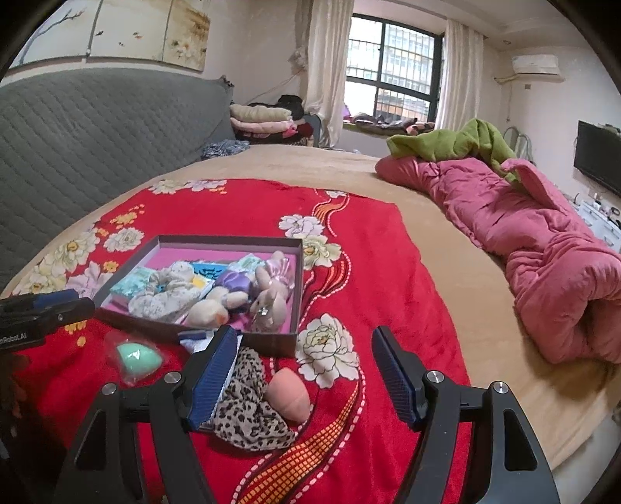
**Question:** Does the gap between the lens and the spot at pixel column 248, row 202 exceed 1000 millimetres? Reply YES or NO.
**Answer:** NO

**Question:** Depth reading at the spot at pixel column 330, row 301? No need to be exact. Reply in plain English.
**Answer:** Somewhere near 343 millimetres.

**Question:** The spot at pixel column 248, row 202 to the spot at pixel column 300, row 241, how far? No need to be exact. Reply in plain English.
**Answer:** Just about 272 millimetres.

**Question:** Estimate depth: the spot at pixel column 427, row 299. No need to be exact. Reply in plain English.
**Answer:** Approximately 351 millimetres.

**Question:** Work out how far the spot at pixel column 300, row 241 is from the camera's viewpoint. No need to be exact. Reply in plain English.
**Answer:** About 433 millimetres from the camera.

**Question:** Along the viewing direction, how far away is the spot at pixel column 141, row 119? No need to be exact. Reply in plain English.
**Answer:** Close to 717 millimetres.

**Question:** Using depth, how far is the spot at pixel column 141, row 119 from the spot at pixel column 374, row 92? No need to be exact. Reply in plain English.
**Answer:** approx 3321 millimetres

